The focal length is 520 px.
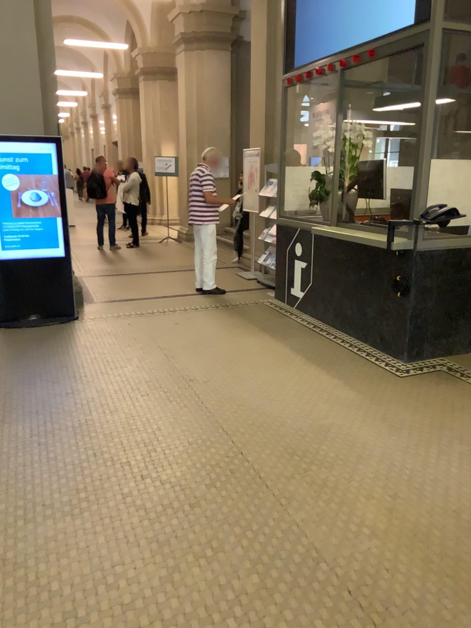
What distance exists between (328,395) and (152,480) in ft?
4.91

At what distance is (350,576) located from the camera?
198 centimetres

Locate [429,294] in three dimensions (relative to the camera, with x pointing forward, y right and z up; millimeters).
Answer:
(4145, 1538, 142)

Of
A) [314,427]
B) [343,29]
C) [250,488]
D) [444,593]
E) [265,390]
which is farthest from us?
[343,29]

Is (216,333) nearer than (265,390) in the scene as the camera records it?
No

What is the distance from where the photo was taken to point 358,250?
466 cm

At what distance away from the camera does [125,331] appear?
4945 millimetres

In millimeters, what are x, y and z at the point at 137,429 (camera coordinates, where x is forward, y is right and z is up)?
(3102, -592, -699)

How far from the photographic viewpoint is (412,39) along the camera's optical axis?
386cm

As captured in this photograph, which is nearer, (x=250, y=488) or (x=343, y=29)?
(x=250, y=488)

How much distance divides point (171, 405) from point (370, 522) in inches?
61.8

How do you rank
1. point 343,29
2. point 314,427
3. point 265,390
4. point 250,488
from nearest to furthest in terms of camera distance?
point 250,488 < point 314,427 < point 265,390 < point 343,29

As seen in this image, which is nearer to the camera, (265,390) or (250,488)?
(250,488)

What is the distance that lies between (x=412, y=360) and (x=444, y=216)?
1165 mm

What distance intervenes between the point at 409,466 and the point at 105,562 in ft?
5.19

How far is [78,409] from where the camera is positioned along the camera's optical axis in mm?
3352

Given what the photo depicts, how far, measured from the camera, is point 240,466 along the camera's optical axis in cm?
272

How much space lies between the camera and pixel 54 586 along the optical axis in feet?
6.35

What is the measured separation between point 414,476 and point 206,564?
3.91 feet

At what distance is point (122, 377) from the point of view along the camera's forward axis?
12.7 ft

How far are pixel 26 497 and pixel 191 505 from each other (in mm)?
777

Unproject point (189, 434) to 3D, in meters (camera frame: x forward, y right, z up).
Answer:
(3.06, -0.28, -0.72)

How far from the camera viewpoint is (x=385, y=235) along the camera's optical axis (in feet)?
13.3
